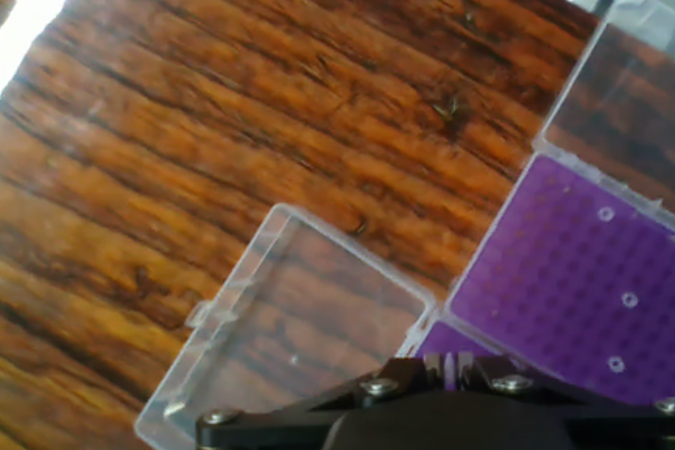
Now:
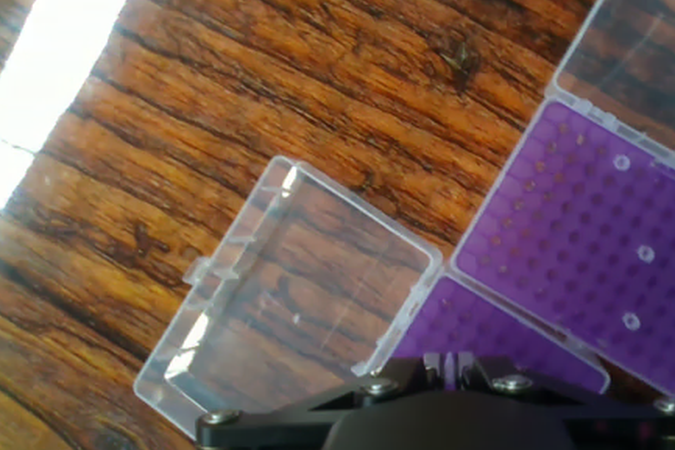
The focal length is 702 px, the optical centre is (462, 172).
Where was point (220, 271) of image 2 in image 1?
[220, 314]
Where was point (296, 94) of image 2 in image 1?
[294, 142]
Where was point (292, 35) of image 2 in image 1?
[290, 86]
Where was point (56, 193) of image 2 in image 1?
[57, 237]
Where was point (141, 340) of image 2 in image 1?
[139, 380]
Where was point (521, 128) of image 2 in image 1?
[510, 177]
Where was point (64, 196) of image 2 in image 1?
[65, 240]
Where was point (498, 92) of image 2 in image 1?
[487, 142]
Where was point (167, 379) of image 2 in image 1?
[167, 418]
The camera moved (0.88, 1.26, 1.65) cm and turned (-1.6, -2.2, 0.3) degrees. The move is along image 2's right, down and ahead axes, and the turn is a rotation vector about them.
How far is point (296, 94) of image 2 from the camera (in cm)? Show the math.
Same point in image 1: (294, 142)
Lens distortion: small
Corrected for the turn = (294, 142) rotated by (1.6, 2.2, -0.3) degrees = (322, 123)
Parallax in y = 123 - 94 = 29 px
Pixels from centre = 123 - 172 = -49 px
Depth = (focal length · move down - pixels from centre · move ahead) / parallax = (702 · 1.26 - (-49) · 1.65) / 29 = (884.52 - (-80.85)) / 29 = 965.37 / 29 = 33.3 cm
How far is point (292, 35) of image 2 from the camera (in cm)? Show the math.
Same point in image 1: (290, 86)
Lens distortion: small
Corrected for the turn = (290, 86) rotated by (1.6, 2.2, -0.3) degrees = (317, 68)
Parallax in y = 68 - 35 = 33 px
Pixels from centre = 68 - 172 = -104 px
Depth = (focal length · move down - pixels from centre · move ahead) / parallax = (702 · 1.26 - (-104) · 1.65) / 33 = (884.52 - (-171.6)) / 33 = 1056.12 / 33 = 32.0 cm
